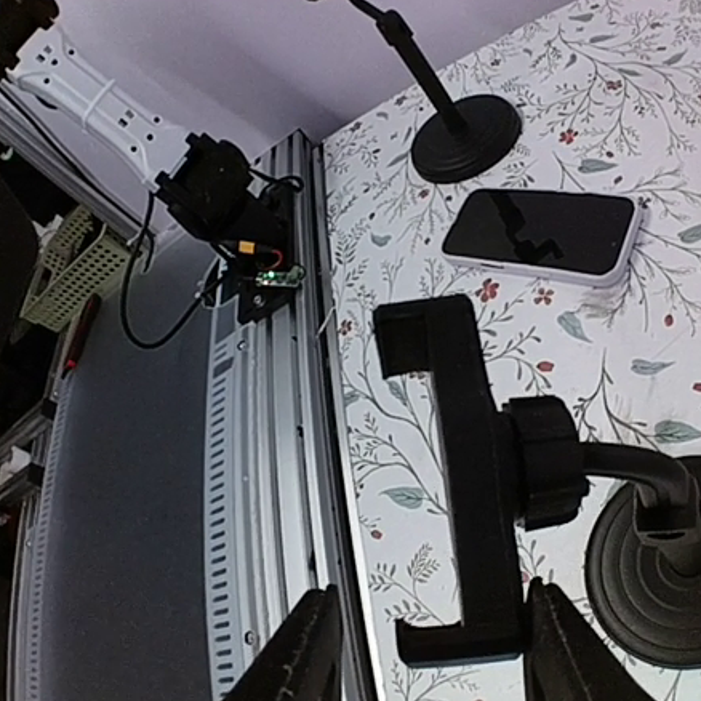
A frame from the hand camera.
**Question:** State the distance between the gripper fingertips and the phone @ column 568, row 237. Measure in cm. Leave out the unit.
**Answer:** 31.9

